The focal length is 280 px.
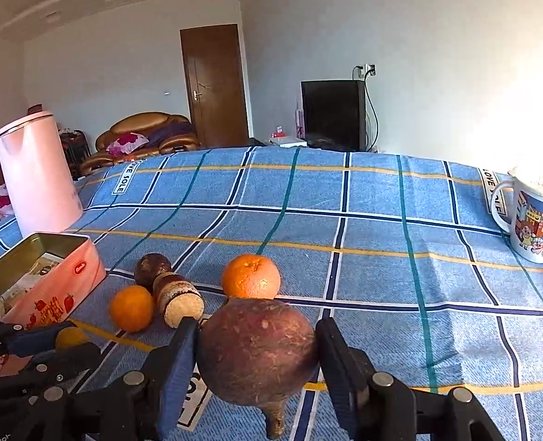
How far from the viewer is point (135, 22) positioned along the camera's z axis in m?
3.108

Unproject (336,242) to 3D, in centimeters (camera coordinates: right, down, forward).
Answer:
(6.9, 2.3, 29.6)

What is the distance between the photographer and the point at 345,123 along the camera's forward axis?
1.623m

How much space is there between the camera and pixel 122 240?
334 mm

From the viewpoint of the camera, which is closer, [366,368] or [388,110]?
[366,368]

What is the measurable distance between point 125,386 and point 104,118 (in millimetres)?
4530

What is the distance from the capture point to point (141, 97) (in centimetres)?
362.9

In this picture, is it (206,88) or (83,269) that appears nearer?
(83,269)

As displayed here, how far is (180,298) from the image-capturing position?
193 millimetres

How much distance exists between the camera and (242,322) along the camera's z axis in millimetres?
100

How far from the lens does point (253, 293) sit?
20.6 cm

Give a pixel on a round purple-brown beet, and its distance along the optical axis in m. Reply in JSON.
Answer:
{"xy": [257, 355], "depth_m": 0.091}

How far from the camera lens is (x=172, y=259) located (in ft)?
0.951

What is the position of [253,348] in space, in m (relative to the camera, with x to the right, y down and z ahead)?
(-0.006, 0.045, 0.092)

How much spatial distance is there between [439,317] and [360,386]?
15.9cm

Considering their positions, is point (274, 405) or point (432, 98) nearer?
point (274, 405)

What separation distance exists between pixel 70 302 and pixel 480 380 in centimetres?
35.1

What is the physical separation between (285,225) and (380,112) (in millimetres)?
1497
